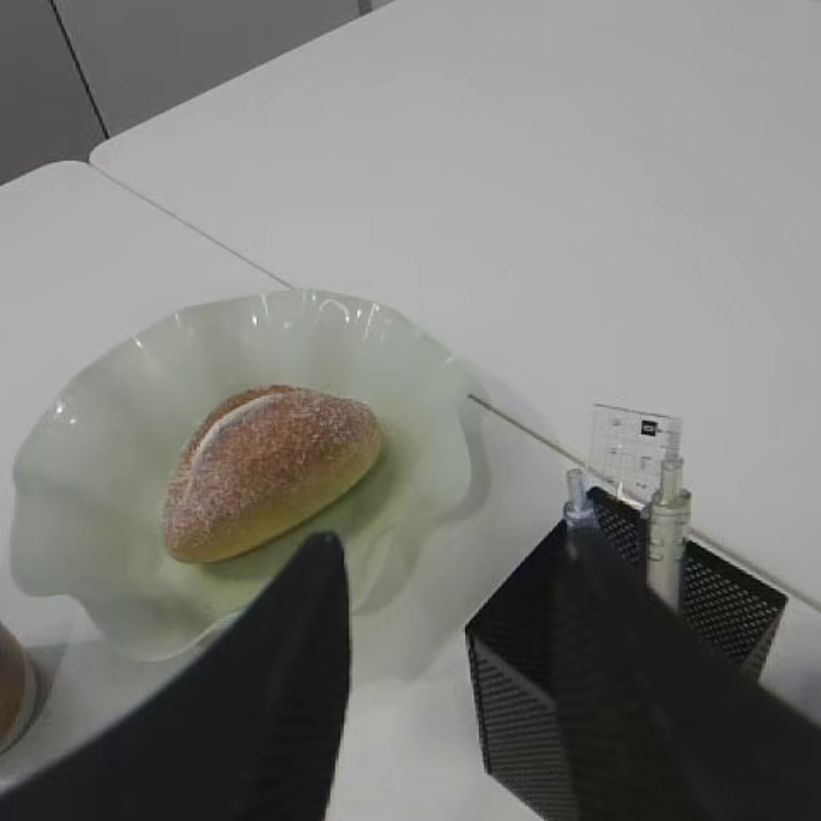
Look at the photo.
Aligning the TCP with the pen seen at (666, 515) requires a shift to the right.
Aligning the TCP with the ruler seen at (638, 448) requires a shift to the right.
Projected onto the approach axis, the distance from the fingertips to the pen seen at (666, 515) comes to 10.9 cm.
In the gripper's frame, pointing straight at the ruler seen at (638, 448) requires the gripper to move down.
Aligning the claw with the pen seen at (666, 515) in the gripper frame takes 6.7 cm to the right and 6.8 cm down.
